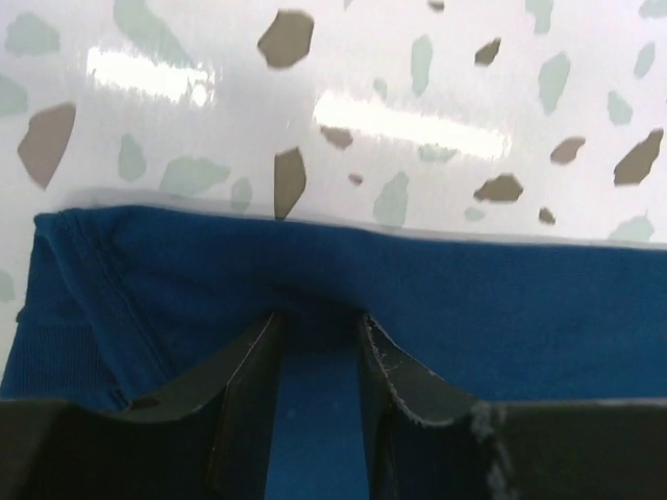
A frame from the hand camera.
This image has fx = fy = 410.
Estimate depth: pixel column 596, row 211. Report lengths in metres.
0.160 m

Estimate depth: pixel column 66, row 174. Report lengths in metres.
0.126 m

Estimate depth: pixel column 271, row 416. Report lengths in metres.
0.121 m

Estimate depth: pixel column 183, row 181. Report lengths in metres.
0.132 m

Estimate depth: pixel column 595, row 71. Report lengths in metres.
0.143 m

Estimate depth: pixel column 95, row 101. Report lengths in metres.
0.121 m

